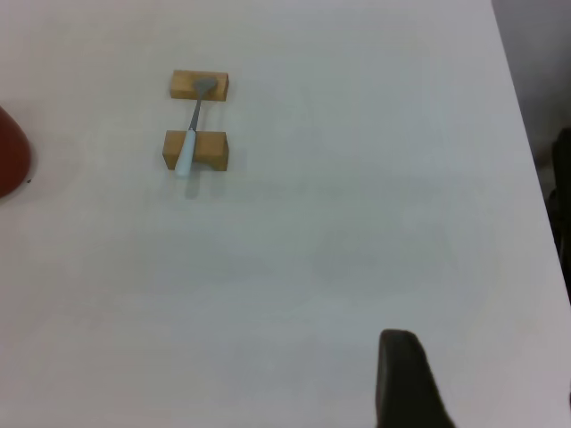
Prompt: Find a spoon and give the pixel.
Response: (189, 147)

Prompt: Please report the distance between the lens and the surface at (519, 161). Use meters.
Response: about 0.559 metres

